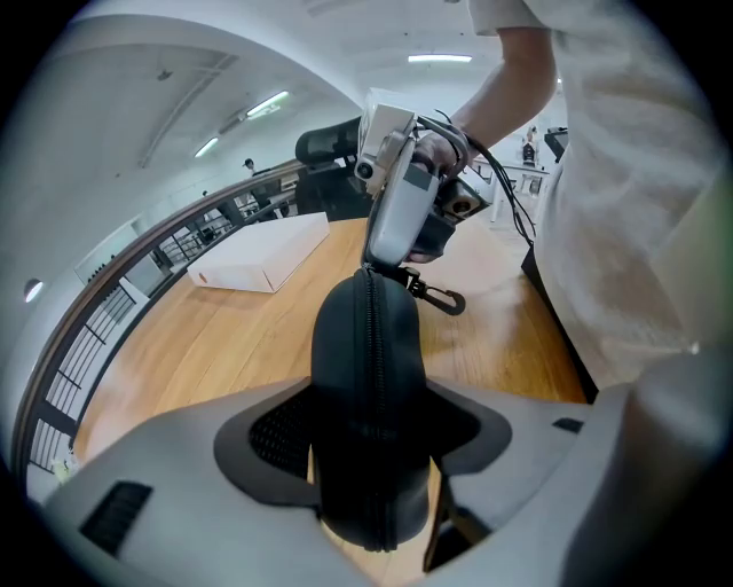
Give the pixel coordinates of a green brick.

I don't see a green brick.

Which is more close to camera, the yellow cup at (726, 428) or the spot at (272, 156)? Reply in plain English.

There isn't a yellow cup in this view.

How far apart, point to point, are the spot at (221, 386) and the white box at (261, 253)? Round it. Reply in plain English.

That's roughly 21 centimeters.

